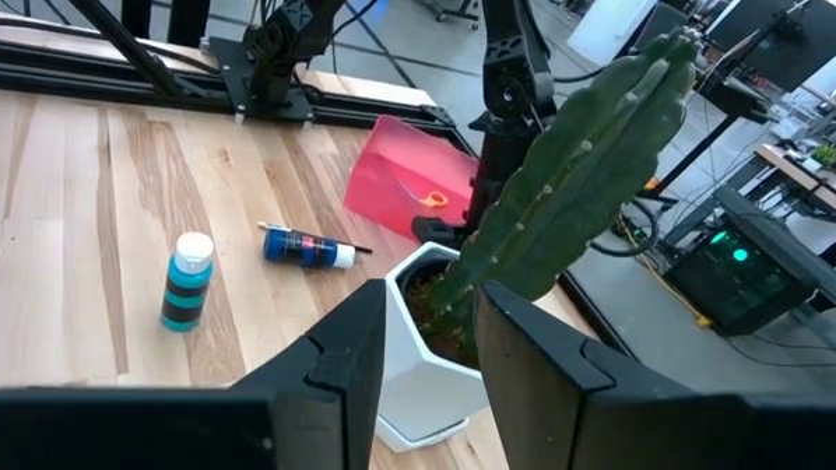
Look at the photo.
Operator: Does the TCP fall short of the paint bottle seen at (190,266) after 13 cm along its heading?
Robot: yes
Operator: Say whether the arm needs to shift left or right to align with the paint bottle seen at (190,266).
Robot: left
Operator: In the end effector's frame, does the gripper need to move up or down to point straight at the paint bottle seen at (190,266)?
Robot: down
